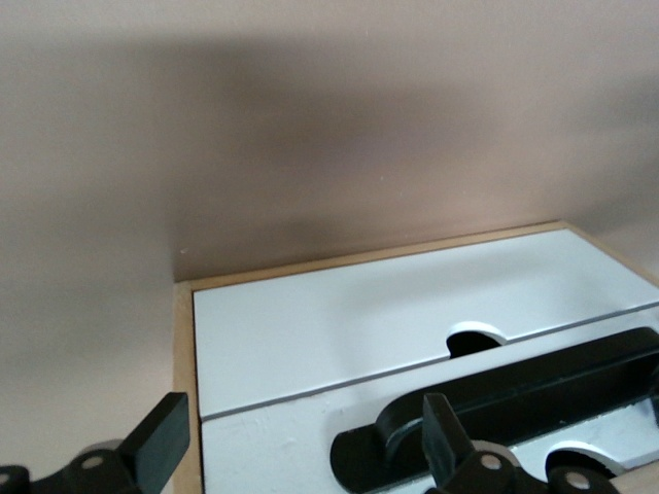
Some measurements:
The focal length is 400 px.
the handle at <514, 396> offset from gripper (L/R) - Right: 93 mm
